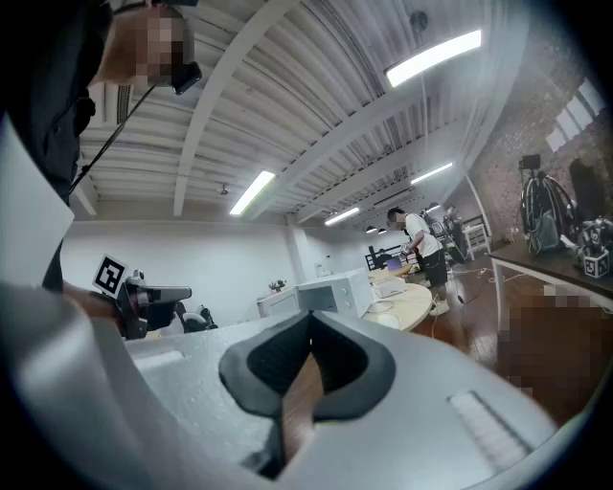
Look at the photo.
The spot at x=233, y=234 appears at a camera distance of 313.5 cm.
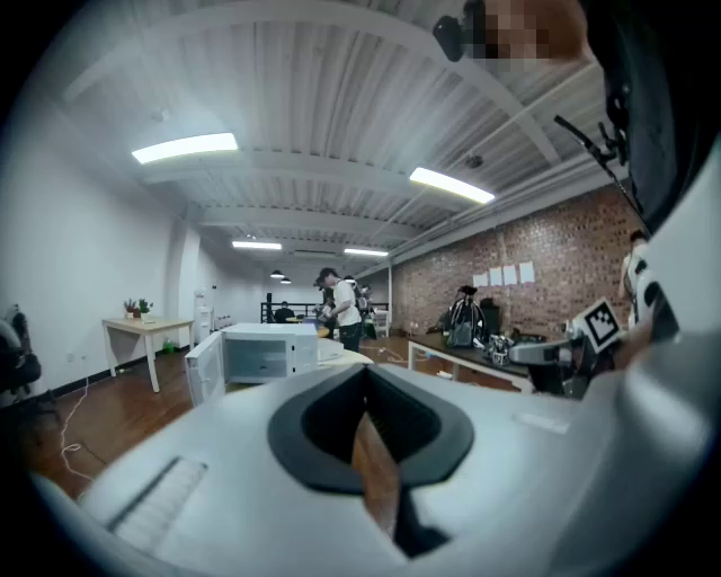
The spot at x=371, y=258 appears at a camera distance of 523.0 cm.
